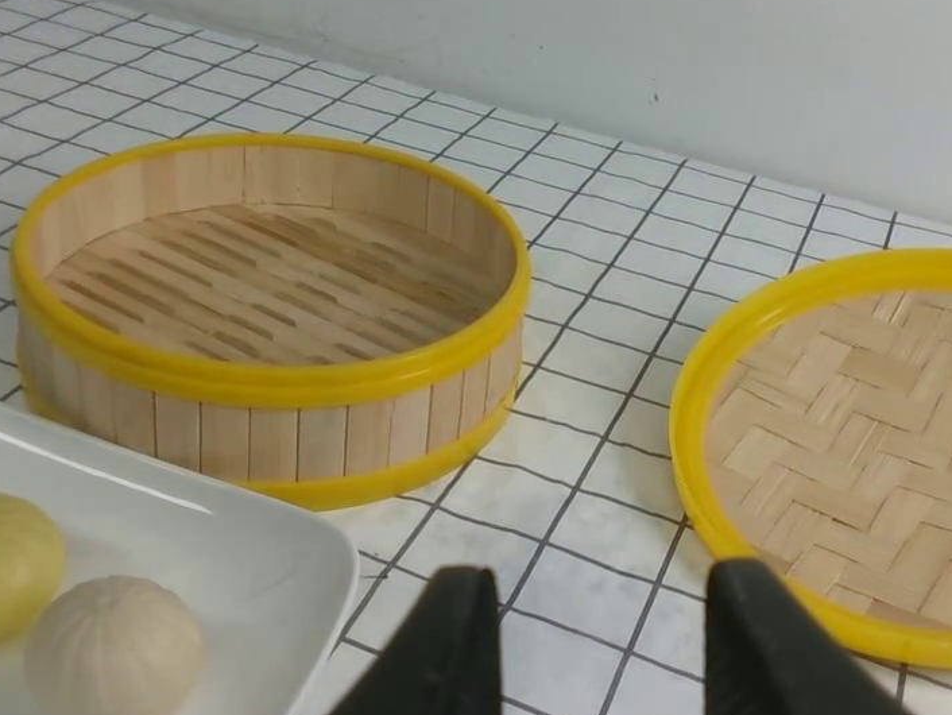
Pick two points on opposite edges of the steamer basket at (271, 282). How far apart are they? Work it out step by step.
True size ≈ 21.0 cm
Edges: (12, 271), (520, 356)
Size in the image = sqrt((520 - 12)^2 + (356 - 271)^2) = 515 px
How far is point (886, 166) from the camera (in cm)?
81.3
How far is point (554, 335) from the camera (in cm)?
63.2
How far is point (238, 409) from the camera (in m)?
0.461
